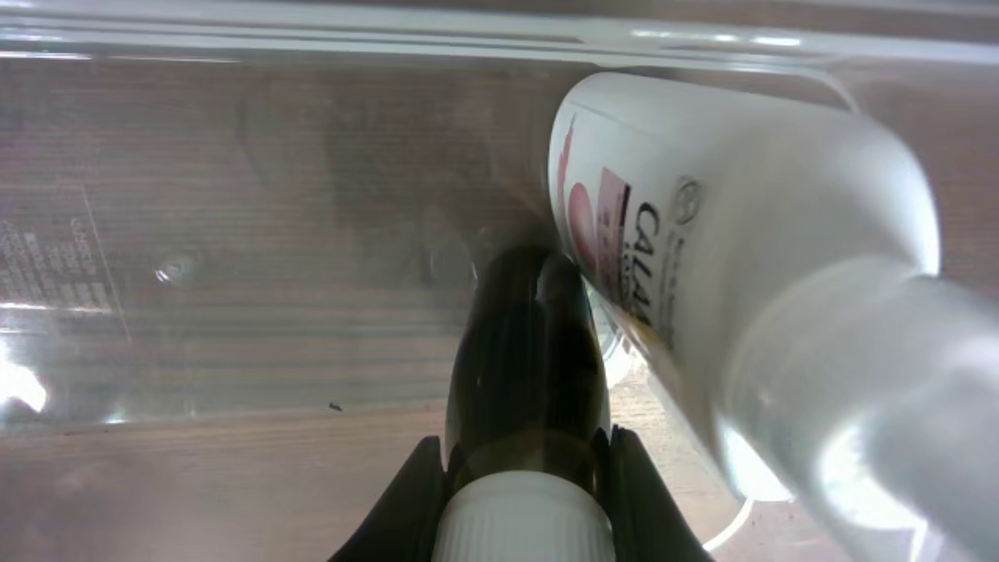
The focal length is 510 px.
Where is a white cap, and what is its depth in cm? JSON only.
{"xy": [522, 515], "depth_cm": 6.7}
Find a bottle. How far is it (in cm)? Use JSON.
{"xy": [737, 289], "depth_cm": 6.2}
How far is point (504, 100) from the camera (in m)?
0.145
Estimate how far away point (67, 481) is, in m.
0.178
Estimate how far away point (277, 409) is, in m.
0.177
